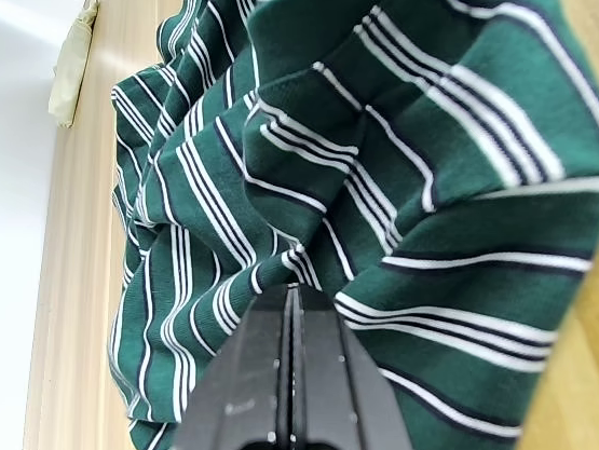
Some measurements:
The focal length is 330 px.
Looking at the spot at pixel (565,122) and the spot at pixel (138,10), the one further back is the spot at pixel (138,10).
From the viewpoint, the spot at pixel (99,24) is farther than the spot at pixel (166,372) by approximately 399 mm.
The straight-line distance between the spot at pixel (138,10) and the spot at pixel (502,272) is 465 mm.
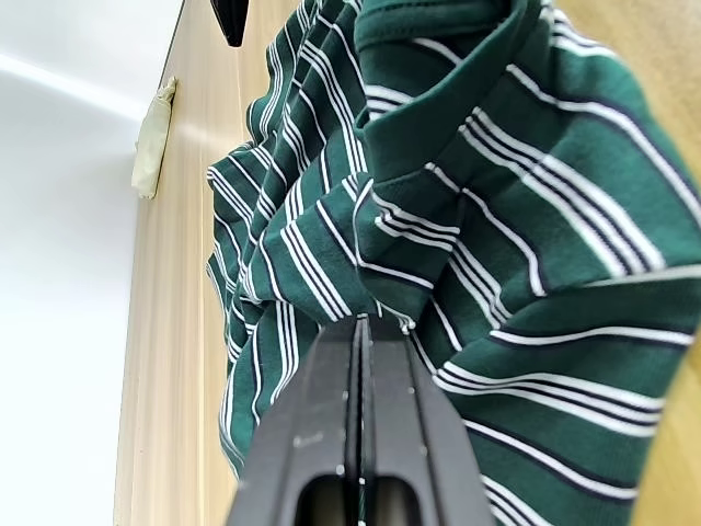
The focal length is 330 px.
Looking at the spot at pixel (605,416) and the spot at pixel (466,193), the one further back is the spot at pixel (466,193).
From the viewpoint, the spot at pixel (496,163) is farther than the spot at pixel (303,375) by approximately 32 mm.
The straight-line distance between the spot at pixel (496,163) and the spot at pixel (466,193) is 12 mm.
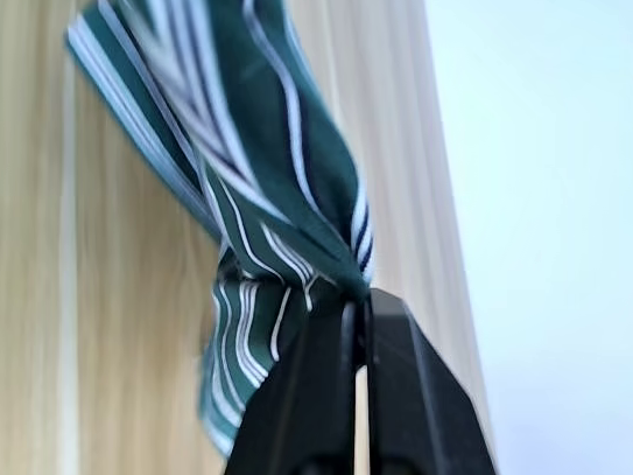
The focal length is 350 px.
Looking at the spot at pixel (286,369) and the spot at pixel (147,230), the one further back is the spot at pixel (147,230).
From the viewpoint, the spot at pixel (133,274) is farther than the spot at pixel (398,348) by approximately 87 mm.
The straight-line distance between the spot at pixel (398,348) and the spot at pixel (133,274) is 128 mm.
